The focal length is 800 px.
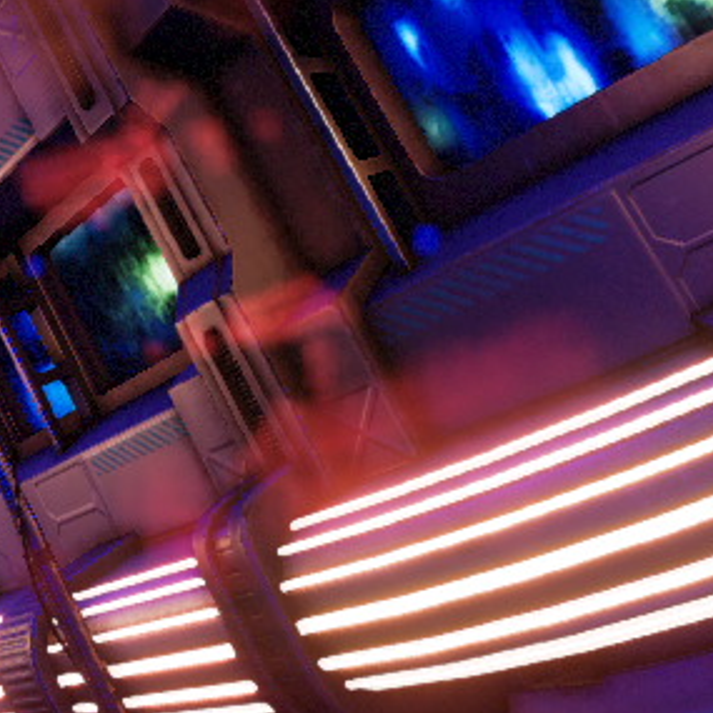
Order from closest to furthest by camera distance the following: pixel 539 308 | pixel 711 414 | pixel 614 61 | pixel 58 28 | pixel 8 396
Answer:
1. pixel 711 414
2. pixel 539 308
3. pixel 58 28
4. pixel 614 61
5. pixel 8 396

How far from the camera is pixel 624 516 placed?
2.74 m

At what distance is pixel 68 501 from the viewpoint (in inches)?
199

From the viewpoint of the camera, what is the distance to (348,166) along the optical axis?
11.7ft

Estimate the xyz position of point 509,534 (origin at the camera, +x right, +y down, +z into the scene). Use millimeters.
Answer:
(460, 556, 2846)

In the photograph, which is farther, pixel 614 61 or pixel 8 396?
pixel 8 396

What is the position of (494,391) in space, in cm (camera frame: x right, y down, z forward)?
(52, 12, 347)

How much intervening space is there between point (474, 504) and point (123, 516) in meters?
2.67

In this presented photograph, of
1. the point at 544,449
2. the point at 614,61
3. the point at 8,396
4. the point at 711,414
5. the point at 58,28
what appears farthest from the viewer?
the point at 8,396

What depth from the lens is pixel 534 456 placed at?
2.90 meters

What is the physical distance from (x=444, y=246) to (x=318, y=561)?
4.73ft

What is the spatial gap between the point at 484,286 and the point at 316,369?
81 cm

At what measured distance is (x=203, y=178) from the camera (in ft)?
12.0

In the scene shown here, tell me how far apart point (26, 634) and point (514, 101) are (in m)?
3.64

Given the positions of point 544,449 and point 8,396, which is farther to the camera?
point 8,396

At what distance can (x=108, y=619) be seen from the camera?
386 centimetres

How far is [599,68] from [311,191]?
142cm

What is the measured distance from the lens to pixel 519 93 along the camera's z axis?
3893 mm

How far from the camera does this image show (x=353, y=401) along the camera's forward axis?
3.58 metres

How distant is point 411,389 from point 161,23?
6.54ft

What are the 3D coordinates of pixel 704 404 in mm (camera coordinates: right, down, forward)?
(1012, 119, 2713)

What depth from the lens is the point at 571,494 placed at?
2.76 m

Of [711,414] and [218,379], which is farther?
[218,379]
